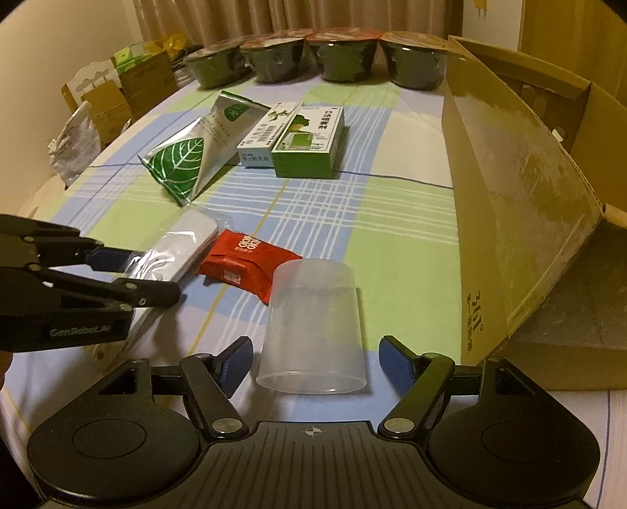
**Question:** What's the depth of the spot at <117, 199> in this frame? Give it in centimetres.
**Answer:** 30.5

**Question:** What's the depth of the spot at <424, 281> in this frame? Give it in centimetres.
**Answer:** 19.3

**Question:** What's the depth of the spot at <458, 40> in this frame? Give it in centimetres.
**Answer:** 22.4

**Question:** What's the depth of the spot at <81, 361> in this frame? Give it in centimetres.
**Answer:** 17.7

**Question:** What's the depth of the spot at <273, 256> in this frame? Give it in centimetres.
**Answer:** 19.8

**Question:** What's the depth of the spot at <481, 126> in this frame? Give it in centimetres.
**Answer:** 14.6

